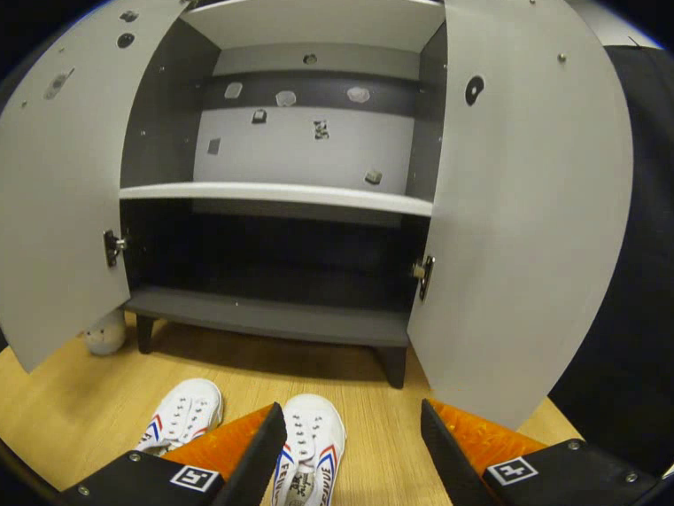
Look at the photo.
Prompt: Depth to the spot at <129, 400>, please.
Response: Somewhere near 30.6 centimetres.

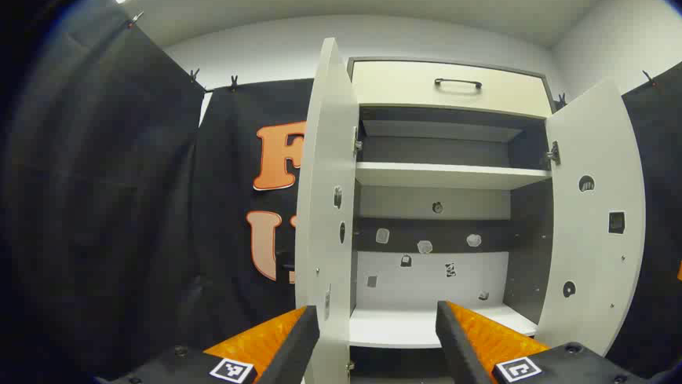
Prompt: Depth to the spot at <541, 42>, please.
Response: Somewhere near 138.4 centimetres.

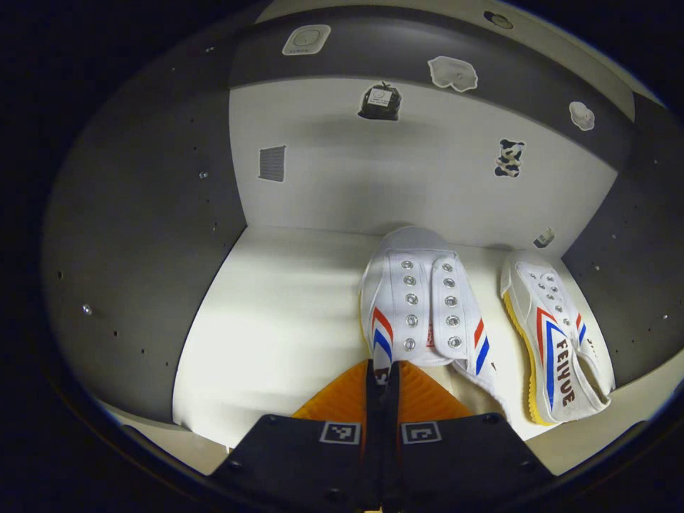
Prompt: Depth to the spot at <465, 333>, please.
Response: Somewhere near 12.8 centimetres.

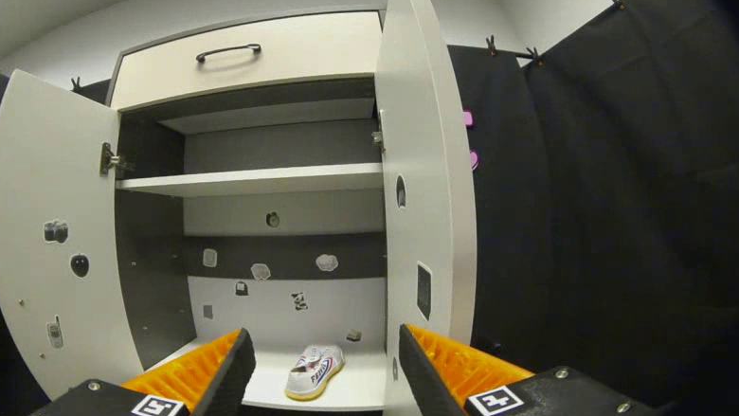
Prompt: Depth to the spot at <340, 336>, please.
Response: Somewhere near 74.1 centimetres.

